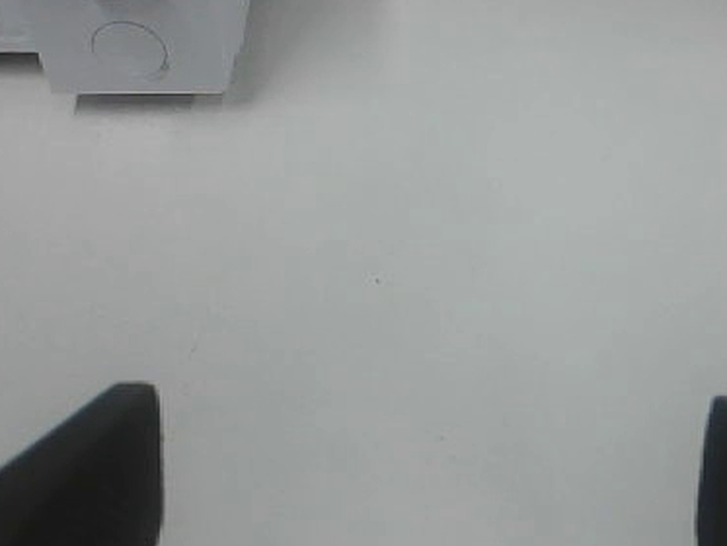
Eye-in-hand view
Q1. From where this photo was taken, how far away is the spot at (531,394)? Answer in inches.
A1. 15.6in.

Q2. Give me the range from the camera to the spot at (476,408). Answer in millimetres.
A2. 393mm.

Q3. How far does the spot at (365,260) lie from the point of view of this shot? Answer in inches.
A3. 17.6in.

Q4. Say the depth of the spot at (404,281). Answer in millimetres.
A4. 438mm.

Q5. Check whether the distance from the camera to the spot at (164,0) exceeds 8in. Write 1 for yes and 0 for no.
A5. 1

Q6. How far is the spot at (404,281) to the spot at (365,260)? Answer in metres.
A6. 0.022m.

